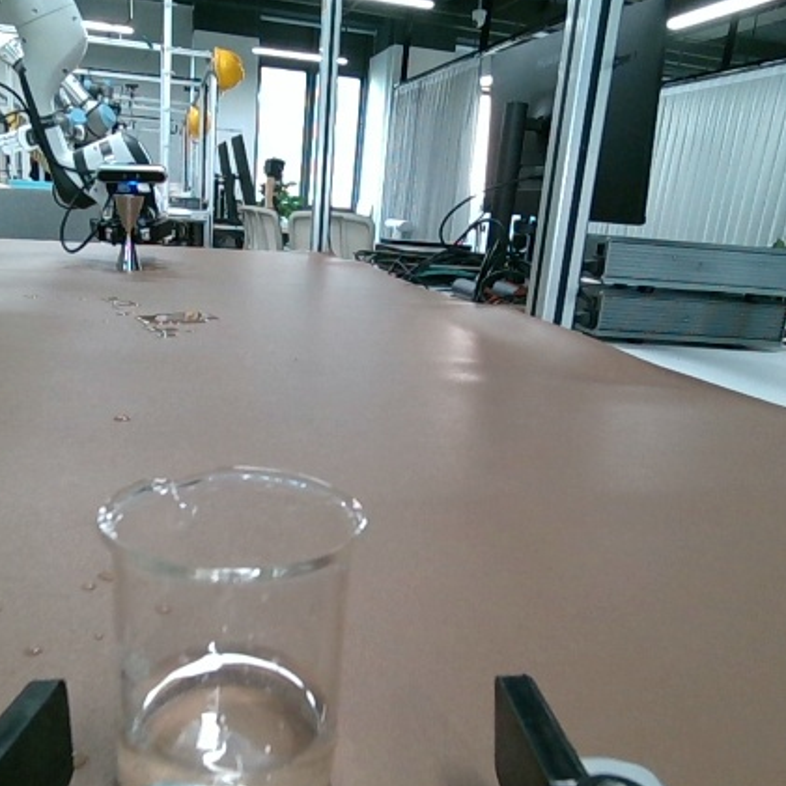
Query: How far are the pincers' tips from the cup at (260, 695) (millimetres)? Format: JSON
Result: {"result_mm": 10}
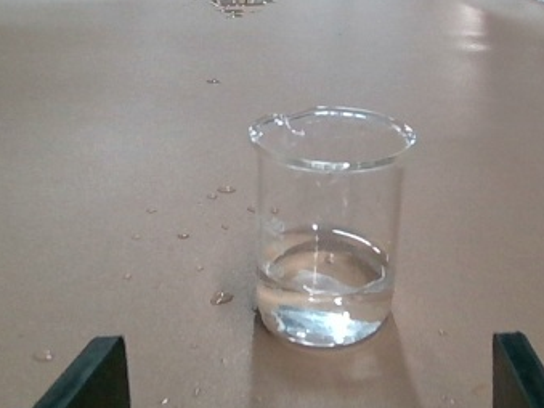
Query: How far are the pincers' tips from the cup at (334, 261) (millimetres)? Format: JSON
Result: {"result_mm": 28}
